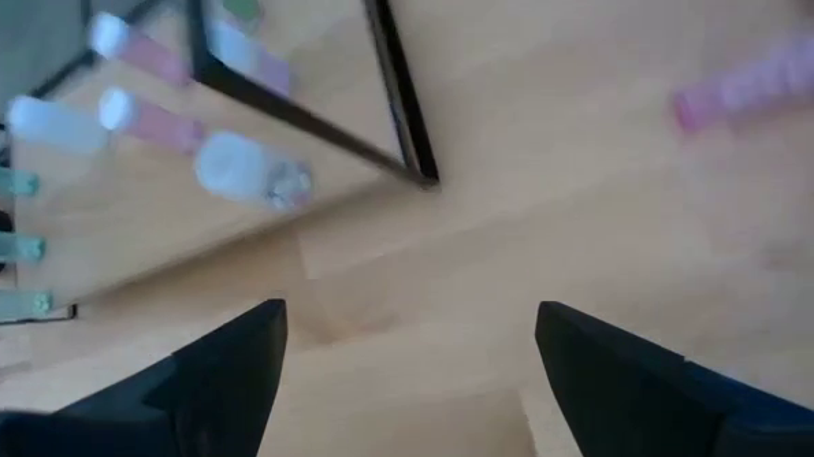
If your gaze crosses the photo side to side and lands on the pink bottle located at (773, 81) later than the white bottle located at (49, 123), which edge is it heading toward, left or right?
Right.
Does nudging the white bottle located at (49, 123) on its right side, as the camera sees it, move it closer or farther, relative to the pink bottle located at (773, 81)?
Farther.
